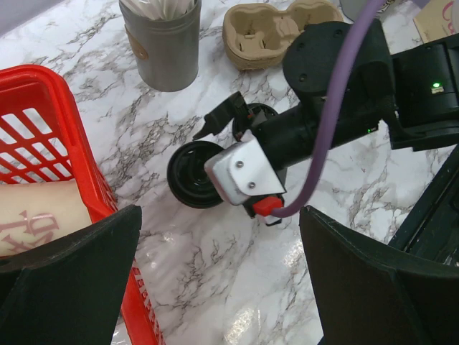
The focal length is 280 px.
* **the cream paper bag at (39, 212) distance (gripper tips) (cm):** 23
